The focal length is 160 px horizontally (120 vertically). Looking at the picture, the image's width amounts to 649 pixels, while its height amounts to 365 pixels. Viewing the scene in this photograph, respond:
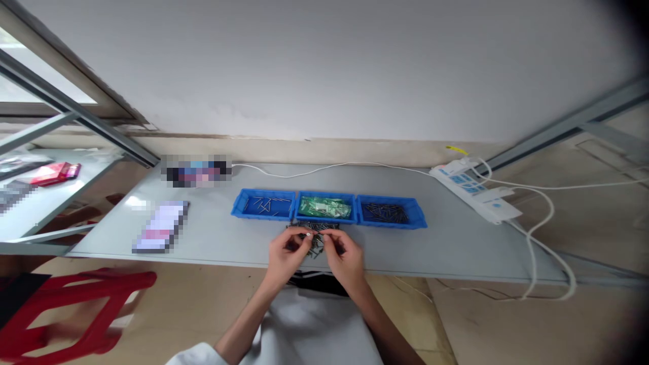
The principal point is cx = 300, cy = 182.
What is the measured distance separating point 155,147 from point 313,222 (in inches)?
22.62

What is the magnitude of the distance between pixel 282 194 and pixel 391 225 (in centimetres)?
28.8

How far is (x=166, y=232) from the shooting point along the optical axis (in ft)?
1.37

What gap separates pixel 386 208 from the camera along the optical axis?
42.3 cm

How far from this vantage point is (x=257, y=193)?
44.6 cm

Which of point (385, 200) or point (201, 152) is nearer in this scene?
point (385, 200)

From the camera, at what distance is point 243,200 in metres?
0.43

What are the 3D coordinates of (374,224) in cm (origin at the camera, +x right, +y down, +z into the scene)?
(17.4, 13.1, 37.3)

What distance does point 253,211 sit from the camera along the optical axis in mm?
426

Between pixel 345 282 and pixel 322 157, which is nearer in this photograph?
pixel 345 282

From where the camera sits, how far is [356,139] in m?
0.45

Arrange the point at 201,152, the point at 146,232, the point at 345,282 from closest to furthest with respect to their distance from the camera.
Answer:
the point at 345,282
the point at 146,232
the point at 201,152

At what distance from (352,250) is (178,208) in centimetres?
46.9

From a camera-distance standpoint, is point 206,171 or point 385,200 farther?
point 206,171

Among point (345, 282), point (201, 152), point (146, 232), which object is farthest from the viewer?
point (201, 152)

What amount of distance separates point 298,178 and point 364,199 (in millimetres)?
229

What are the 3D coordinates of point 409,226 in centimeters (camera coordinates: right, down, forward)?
(25.5, 13.8, 37.2)

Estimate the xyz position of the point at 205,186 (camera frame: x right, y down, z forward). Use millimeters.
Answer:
(-281, 19, 470)

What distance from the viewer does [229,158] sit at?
49.3cm

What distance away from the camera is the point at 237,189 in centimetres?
48.9

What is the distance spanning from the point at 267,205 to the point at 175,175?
0.27 metres

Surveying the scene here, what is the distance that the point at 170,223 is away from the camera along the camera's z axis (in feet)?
1.39

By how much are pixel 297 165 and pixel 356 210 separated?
0.958 feet
